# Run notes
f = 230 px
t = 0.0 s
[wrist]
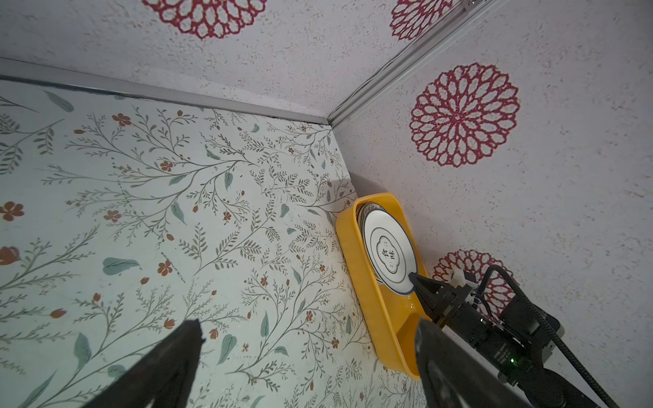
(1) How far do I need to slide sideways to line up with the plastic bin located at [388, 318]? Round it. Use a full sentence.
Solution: To line the gripper up with the plastic bin located at [388, 318], it needs to move 16 cm right.
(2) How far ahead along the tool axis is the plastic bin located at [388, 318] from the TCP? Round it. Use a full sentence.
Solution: The approach depth from the fingertips to the plastic bin located at [388, 318] is about 23 cm.
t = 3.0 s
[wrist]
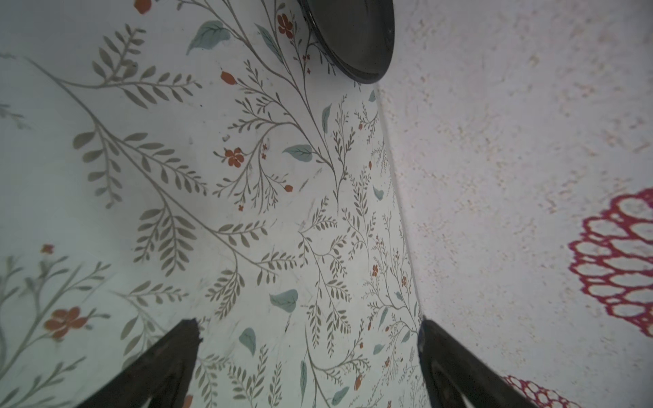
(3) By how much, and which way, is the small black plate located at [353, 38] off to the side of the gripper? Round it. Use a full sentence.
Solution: Centering the tool tip on the small black plate located at [353, 38] calls for a sideways translation of 5 cm right.
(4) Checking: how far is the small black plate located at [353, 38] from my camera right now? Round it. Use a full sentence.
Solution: The distance between the lens and the small black plate located at [353, 38] is 21 cm.
